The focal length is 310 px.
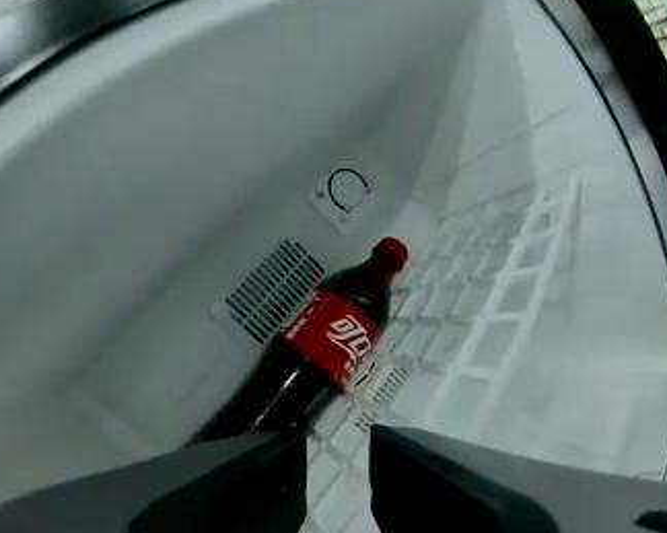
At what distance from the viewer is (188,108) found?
6.9 cm

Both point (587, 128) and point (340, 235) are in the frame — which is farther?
point (340, 235)

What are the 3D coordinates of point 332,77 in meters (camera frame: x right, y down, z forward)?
(0.000, -0.083, 0.124)

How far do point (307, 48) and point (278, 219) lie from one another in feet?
0.63

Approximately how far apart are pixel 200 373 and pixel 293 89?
0.21m

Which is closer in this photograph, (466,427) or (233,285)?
(466,427)

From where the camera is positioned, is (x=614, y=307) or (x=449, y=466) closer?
(x=449, y=466)

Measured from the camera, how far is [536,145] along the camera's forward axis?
20.5 centimetres

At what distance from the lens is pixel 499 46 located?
0.17m

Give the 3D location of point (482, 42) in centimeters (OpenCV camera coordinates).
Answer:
(10.3, -15.6, 17.7)

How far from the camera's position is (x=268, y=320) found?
0.848ft

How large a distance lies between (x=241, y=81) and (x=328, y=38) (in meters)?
0.04

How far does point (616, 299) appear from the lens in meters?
0.23

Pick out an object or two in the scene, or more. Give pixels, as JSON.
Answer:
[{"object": "wire shelf", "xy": [503, 285]}]

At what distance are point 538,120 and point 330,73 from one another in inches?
6.68

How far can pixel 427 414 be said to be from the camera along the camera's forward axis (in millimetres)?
145

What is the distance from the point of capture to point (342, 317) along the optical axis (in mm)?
203

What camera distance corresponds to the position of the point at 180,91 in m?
0.06
